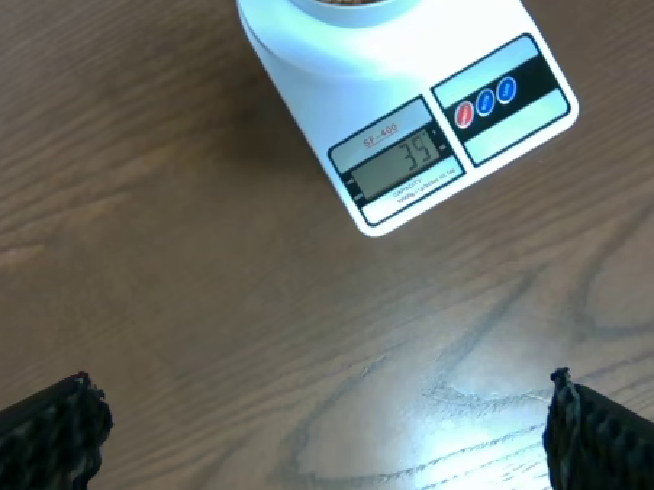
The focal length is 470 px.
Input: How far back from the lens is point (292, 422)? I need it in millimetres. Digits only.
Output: 302
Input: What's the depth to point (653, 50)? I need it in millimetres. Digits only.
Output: 289
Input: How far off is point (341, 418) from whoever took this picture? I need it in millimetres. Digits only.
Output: 299
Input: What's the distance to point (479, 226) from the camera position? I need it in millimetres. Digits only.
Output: 296
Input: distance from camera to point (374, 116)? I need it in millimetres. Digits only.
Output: 283
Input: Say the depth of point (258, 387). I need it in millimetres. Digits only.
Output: 306
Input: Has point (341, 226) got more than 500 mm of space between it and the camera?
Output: No.
